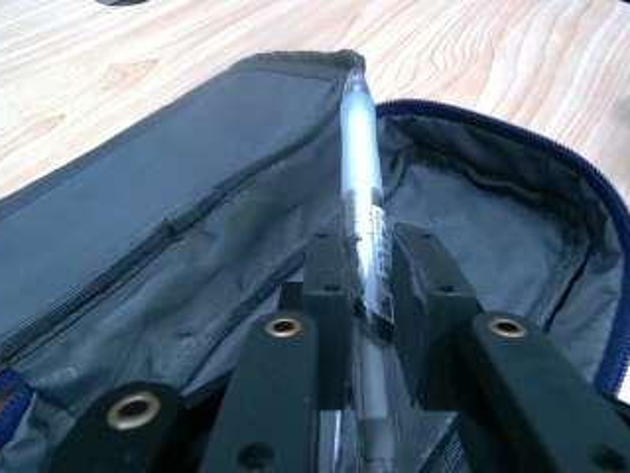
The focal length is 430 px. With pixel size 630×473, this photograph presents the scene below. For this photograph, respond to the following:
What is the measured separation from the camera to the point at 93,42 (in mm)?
289

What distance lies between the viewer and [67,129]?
0.238m

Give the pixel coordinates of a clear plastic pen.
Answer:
[361, 178]

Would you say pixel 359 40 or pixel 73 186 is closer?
pixel 73 186

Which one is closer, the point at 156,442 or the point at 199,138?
the point at 156,442

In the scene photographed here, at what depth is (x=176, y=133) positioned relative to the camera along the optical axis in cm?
20.0

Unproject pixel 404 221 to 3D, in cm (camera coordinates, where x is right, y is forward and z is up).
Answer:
(4.0, 19.1, 0.7)

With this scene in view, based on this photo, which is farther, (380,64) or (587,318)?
(380,64)

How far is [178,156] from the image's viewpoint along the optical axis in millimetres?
183

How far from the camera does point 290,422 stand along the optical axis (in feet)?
0.171

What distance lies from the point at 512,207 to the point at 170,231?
145 millimetres

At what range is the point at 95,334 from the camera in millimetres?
138

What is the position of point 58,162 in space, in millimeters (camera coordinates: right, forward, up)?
(-132, 223, 38)

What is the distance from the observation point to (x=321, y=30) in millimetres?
302

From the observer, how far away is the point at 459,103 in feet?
0.838

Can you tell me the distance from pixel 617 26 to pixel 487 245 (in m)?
0.258

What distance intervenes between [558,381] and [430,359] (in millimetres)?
23

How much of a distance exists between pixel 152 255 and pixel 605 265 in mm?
154
